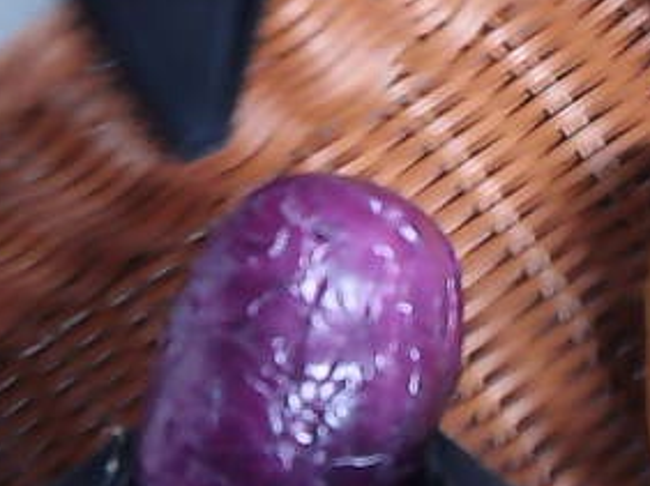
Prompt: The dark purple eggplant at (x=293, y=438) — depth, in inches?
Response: Approx. 3.8 in

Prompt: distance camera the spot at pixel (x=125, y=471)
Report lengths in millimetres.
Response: Approx. 106 mm

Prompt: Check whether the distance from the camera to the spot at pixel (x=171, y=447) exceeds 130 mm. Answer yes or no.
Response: No

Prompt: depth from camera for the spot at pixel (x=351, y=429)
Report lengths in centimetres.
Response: Approx. 9.8 cm

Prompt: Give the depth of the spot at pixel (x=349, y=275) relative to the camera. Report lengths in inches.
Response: Approx. 3.9 in

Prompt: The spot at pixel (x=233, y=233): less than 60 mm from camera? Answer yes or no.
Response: No

